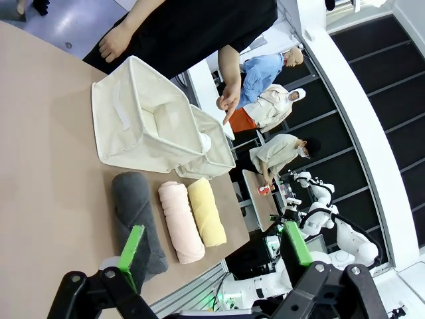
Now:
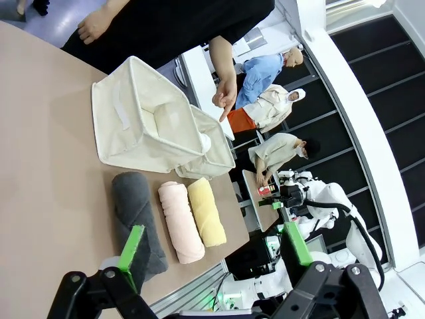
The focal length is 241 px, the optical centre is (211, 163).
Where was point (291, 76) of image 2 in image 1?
[291, 76]
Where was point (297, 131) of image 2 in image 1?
[298, 131]
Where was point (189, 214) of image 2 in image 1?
[189, 214]
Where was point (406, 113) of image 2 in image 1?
[406, 113]
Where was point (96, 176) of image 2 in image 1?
[96, 176]
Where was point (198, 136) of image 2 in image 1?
[198, 136]
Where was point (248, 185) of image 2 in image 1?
[248, 185]
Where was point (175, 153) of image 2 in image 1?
[175, 153]
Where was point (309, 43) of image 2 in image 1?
[309, 43]
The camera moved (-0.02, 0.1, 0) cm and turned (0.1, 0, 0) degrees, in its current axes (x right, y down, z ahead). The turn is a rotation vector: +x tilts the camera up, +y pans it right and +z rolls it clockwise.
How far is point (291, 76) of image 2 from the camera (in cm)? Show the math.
In image 1: (291, 76)
Lens distortion: too large to triangulate
Depth by eye: about 400.6 cm
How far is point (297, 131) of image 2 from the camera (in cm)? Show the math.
In image 1: (298, 131)
Lens distortion: too large to triangulate
Depth by eye: about 409.0 cm
